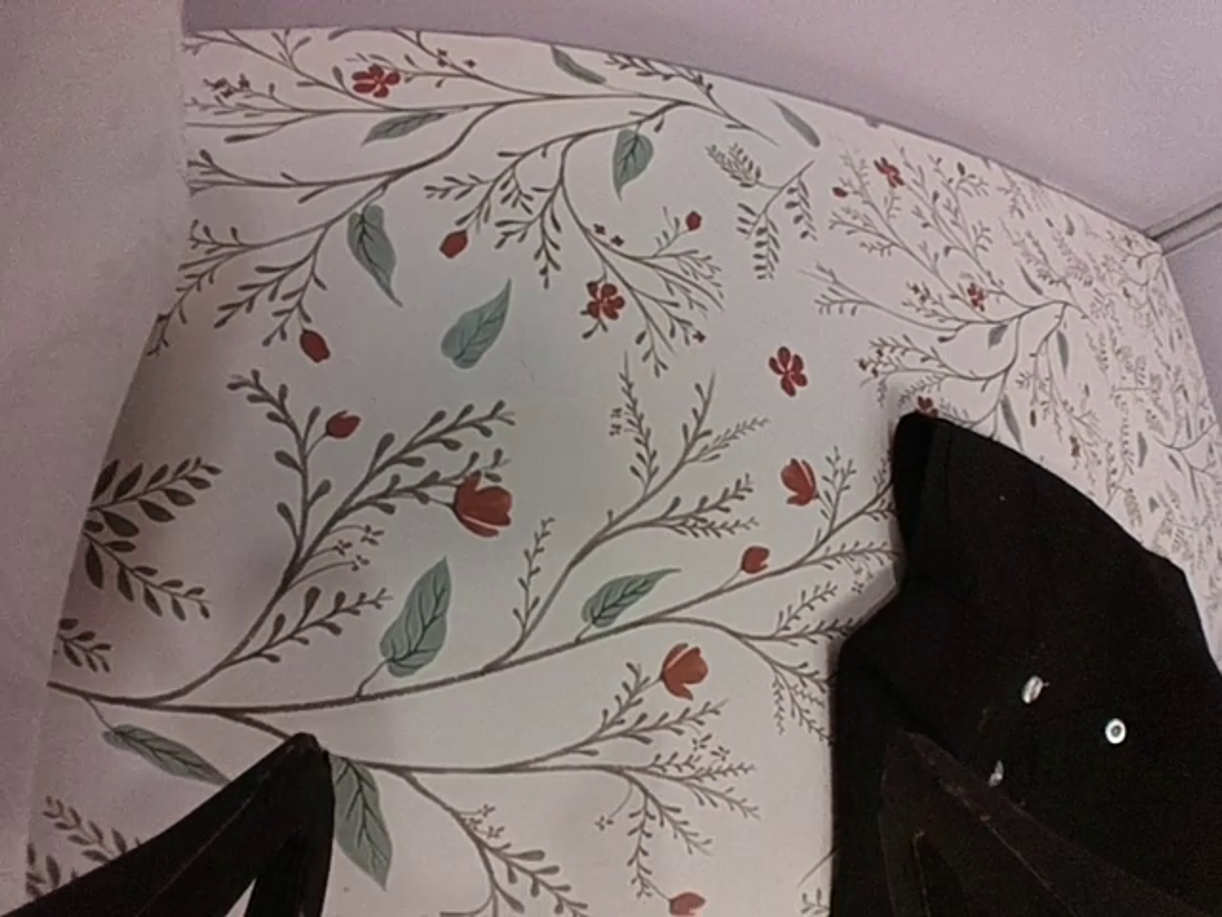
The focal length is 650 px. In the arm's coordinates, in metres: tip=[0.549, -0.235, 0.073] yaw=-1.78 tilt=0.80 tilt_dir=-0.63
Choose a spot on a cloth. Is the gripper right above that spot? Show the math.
Cloth: at (1037, 644)
Spot straight below the gripper: (500, 718)
Offset right in the image: about 0.212 m
Offset up in the image: about 0.006 m
Image right, in the arm's axes = (cos(yaw), sin(yaw)) = (cos(-1.78), sin(-1.78)) = (-0.208, -0.978)
Image up, in the arm's axes = (-sin(yaw), cos(yaw)) = (0.978, -0.208)
Move = offset right * image right + offset up * image up = 0.212 * (-0.208, -0.978) + 0.006 * (0.978, -0.208) = (-0.038, -0.209) m
Goal = tip + move = (0.549, -0.235) + (-0.038, -0.209) = (0.511, -0.444) m
Distance to move = sqrt((-0.038)^2 + (-0.209)^2) = 0.212 m
Lined up (within 0.02 m)? 0.212 >= 0.02, so no
